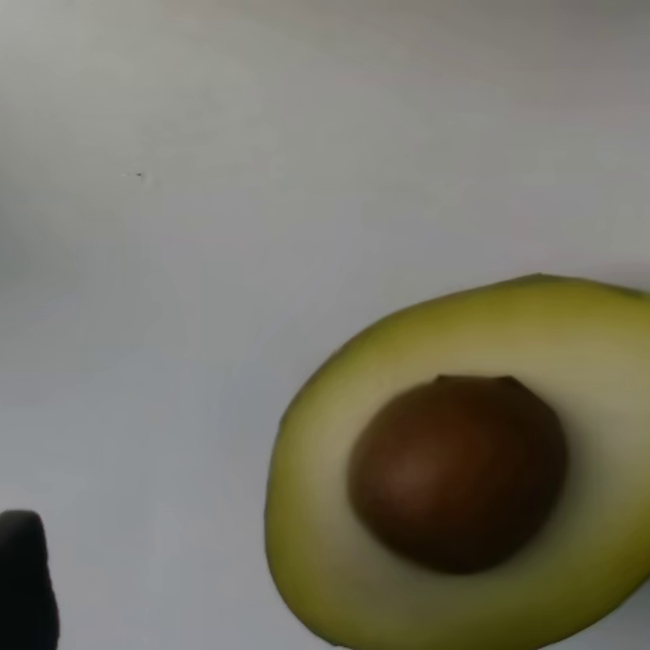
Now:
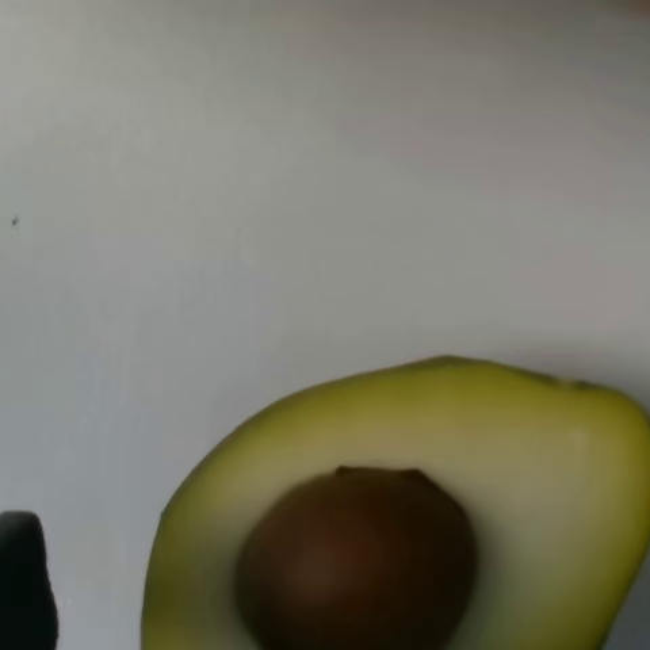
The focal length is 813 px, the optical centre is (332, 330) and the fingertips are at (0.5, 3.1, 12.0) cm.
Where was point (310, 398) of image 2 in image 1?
[411, 315]
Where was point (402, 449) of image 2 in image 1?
[496, 359]
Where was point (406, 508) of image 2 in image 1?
[503, 408]
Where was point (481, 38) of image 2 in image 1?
out of view
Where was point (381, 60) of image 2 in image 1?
out of view
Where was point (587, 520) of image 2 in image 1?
out of view
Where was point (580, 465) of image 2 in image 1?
out of view
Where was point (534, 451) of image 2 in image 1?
[620, 358]
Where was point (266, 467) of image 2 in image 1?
[371, 378]
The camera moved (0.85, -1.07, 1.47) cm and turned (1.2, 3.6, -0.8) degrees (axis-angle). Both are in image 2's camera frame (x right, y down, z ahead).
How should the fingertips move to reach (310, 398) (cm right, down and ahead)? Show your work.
In image 1: (411, 315)
Lens distortion: small
Without the rotation = (411, 315) rotated by (-1.2, -3.6, 0.8) degrees = (360, 333)
Parallax in y = 333 - 398 = -65 px
Pixels from centre = 333 - 330 = 3 px
Depth = (focal length * move down - pixels from centre * move ahead) / parallax = (813 * (-1.07) - 3 * 1.47) / (-65) = (-869.91 - 4.41) / (-65) = -874.32 / (-65) = 13.5 cm
Right of the camera = (x - centre x) * depth / focal length = (310 - 332) * 13.5 / 813 = -0.4 cm
Down from the camera = (y - centre y) * depth / focal length = (398 - 330) * 13.5 / 813 = 1.1 cm
From the fingertips = (right, down, depth) - fingertips = (-0.4, 1.1, 13.5) - (0.5, 3.1, 12.0) = (-0.9, -2.0, 1.5) cm
Between the fingers? no
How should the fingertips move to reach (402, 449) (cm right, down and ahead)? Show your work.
In image 1: (496, 359)
Lens distortion: small
Without the rotation = (496, 359) rotated by (-1.2, -3.6, 0.8) degrees = (443, 378)
Parallax in y = 378 - 449 = -71 px
Pixels from centre = 378 - 330 = 48 px
Depth = (focal length * move down - pixels from centre * move ahead) / parallax = (813 * (-1.07) - 48 * 1.47) / (-71) = (-869.91 - 70.56) / (-71) = -940.47 / (-71) = 13.2 cm
Right of the camera = (x - centre x) * depth / focal length = (402 - 332) * 13.2 / 813 = 1.1 cm
Down from the camera = (y - centre y) * depth / focal length = (449 - 330) * 13.2 / 813 = 1.9 cm
From the fingertips = (right, down, depth) - fingertips = (1.1, 1.9, 13.2) - (0.5, 3.1, 12.0) = (0.6, -1.2, 1.2) cm
Between the fingers? no
